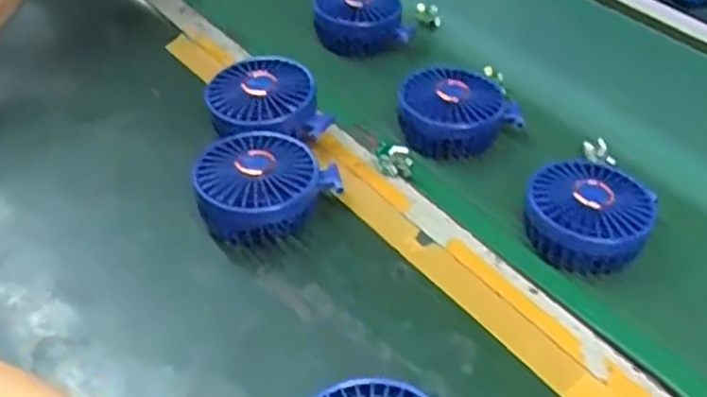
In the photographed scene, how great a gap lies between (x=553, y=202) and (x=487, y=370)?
13.8 cm

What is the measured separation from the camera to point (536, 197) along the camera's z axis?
51.5 centimetres

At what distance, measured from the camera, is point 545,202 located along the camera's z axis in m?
0.513

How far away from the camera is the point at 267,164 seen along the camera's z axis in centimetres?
51.1

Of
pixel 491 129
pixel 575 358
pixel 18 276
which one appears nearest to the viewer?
pixel 575 358

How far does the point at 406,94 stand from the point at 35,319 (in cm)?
32.0

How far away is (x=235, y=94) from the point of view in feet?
1.862

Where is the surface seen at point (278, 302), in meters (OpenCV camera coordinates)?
(-0.049, 0.068, 0.475)

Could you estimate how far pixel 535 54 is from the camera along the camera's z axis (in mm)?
931

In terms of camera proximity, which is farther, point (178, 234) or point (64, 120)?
point (64, 120)

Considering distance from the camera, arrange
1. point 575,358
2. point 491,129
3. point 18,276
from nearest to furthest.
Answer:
point 575,358, point 18,276, point 491,129

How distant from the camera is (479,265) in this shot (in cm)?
50.0

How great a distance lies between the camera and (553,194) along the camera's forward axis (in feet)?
1.691

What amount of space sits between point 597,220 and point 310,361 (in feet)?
0.709

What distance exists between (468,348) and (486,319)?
0.025 meters

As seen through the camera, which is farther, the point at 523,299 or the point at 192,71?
the point at 192,71

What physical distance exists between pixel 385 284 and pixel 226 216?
0.120 meters

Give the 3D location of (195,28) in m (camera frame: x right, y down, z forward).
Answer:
(-0.157, -0.168, 0.725)

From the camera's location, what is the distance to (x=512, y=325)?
46.1cm

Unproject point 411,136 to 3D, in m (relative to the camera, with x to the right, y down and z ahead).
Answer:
(0.047, -0.050, 0.585)

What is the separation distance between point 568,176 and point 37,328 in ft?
1.220

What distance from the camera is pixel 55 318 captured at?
0.464 m
